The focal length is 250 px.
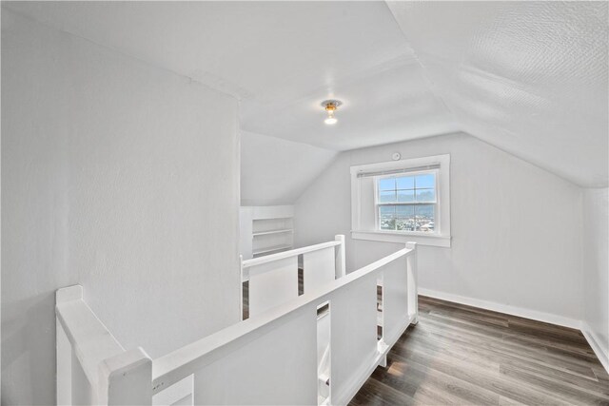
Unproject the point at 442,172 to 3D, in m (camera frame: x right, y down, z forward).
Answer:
(1.73, -0.38, 3.19)

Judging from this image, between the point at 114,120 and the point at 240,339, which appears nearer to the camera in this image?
the point at 240,339

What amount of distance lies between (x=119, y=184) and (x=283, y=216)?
3443 millimetres

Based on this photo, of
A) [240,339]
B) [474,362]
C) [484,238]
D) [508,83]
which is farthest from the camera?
[484,238]

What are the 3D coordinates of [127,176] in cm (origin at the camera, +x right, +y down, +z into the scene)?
(-95, -14, 136)

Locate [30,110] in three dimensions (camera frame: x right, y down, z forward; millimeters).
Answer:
(-1160, -391, 1075)

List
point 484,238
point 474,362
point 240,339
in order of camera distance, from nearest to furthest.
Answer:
point 240,339 < point 474,362 < point 484,238

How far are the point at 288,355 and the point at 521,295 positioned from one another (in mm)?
2927

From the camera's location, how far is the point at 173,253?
1530 mm

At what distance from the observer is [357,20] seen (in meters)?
1.12

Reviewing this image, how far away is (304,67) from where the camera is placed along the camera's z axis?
5.00 feet

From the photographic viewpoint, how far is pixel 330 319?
129 centimetres

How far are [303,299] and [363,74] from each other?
1.40m

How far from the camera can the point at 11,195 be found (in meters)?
1.02

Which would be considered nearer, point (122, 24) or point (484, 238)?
point (122, 24)

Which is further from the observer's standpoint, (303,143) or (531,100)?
(303,143)

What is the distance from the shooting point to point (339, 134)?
10.1 ft

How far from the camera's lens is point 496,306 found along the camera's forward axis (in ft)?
9.25

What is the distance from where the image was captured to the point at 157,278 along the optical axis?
4.78 ft

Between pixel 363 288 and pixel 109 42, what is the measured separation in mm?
1925

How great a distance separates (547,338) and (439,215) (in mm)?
1504

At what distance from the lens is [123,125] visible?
1.35 meters

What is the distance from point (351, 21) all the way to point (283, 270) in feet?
6.57
